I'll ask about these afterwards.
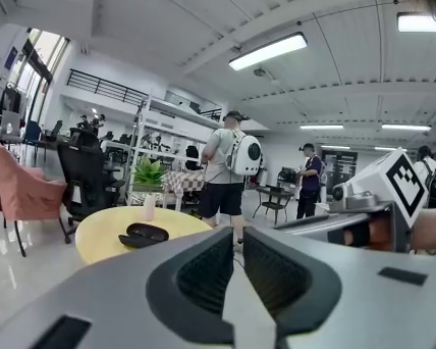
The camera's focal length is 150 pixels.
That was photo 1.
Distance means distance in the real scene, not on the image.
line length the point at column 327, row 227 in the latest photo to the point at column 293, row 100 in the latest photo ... 3.68 m.
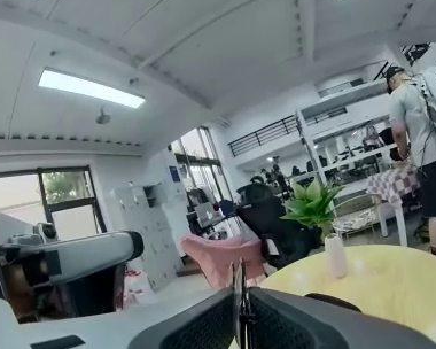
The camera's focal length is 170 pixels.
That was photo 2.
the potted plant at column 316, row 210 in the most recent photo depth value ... 0.37 m.
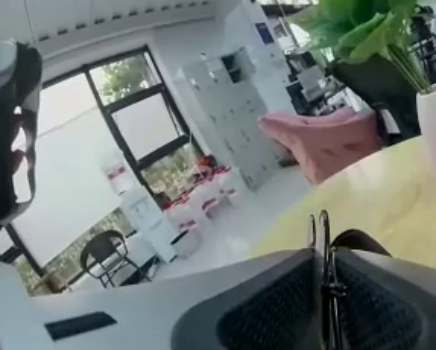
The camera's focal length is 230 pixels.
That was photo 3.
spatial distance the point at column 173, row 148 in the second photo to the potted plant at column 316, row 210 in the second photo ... 5.22 m.
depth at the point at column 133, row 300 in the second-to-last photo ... 2.13 m.
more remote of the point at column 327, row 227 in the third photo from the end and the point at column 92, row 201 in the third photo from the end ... The point at column 92, row 201 in the third photo from the end.
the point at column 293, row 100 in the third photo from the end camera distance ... 2.94 m.
